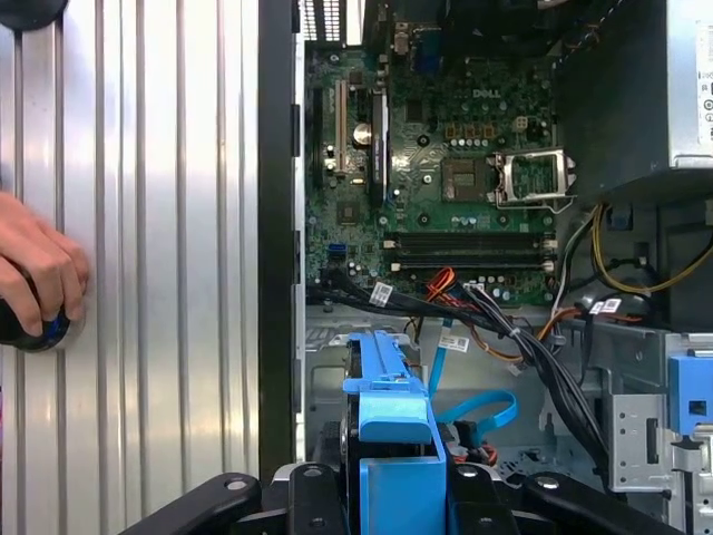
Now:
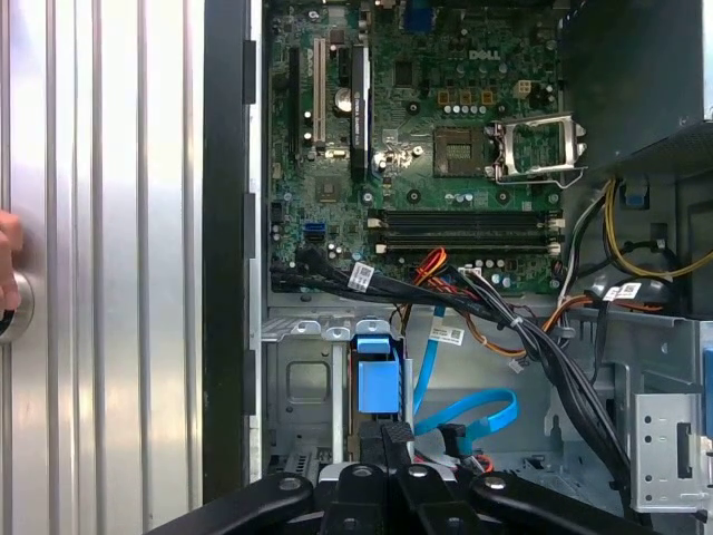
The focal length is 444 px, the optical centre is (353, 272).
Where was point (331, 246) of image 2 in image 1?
[351, 264]
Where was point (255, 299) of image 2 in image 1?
[300, 317]
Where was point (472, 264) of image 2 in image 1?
[476, 280]
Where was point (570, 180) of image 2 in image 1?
[562, 206]
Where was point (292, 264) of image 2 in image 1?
[317, 280]
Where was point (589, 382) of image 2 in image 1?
[577, 384]
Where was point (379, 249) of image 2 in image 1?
[394, 267]
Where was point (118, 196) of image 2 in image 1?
[161, 219]
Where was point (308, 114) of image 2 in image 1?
[330, 147]
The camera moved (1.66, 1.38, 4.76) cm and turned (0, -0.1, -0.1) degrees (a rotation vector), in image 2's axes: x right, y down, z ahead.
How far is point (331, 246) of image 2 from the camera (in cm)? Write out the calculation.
In image 1: (351, 264)
Lens distortion: small
Without the rotation = (351, 264) rotated by (0, 0.1, 0.1) degrees = (352, 264)
Disparity in x = 352 - 331 = 21 px
Pixels from centre = 352 - 353 = -1 px
Depth = (focal length × move right - pixels from centre × move ahead) / disparity = (444 × 1.66 - (-1) × 4.76) / 21 = (737.04 - (-4.76)) / 21 = 741.8 / 21 = 35.3 cm
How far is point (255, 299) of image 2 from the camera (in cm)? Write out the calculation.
In image 1: (300, 317)
Lens distortion: small
Without the rotation = (300, 317) rotated by (0, 0.1, 0.1) degrees = (301, 317)
Disparity in x = 301 - 255 = 46 px
Pixels from centre = 301 - 353 = -52 px
Depth = (focal length × move right - pixels from centre × move ahead) / disparity = (444 × 1.66 - (-52) × 4.76) / 46 = (737.04 - (-247.52)) / 46 = 984.56 / 46 = 21.4 cm
